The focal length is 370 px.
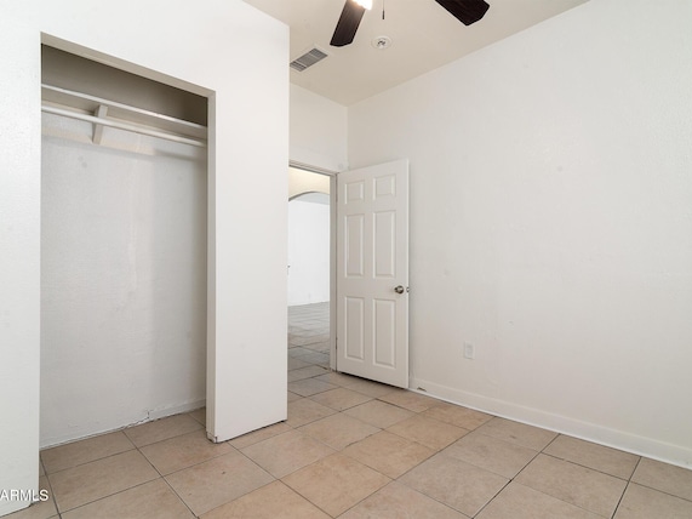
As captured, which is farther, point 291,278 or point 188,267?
point 291,278

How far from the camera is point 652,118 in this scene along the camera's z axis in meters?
2.27

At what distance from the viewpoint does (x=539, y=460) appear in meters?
2.23

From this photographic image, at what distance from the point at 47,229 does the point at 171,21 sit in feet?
4.85

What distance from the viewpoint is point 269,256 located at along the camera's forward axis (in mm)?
2669

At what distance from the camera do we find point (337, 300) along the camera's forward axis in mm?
4028

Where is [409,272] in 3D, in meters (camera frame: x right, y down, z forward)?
(0.59, 0.12, 3.51)

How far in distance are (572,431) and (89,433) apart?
3.25m

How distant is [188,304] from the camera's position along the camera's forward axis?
2962mm

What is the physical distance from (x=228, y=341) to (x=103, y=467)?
931 millimetres

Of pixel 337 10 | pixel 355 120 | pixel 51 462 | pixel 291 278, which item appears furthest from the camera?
pixel 291 278

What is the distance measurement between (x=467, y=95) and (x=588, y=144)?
1065 millimetres

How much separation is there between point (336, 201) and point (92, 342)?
8.23 ft

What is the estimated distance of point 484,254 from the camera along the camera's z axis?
3.02 meters

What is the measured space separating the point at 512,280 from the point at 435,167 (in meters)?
1.20

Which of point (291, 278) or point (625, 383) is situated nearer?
point (625, 383)

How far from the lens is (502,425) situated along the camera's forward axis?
2.73 meters

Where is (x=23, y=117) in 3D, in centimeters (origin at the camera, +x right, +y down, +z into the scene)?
(-152, -67, 177)

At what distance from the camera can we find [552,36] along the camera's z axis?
265 cm

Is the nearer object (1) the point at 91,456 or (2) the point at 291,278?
(1) the point at 91,456

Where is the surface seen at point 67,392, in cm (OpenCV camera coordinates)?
(-178, 85, 240)

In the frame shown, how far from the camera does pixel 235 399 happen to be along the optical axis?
2498 mm

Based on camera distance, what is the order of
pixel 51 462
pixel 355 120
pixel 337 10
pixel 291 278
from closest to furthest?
1. pixel 51 462
2. pixel 337 10
3. pixel 355 120
4. pixel 291 278
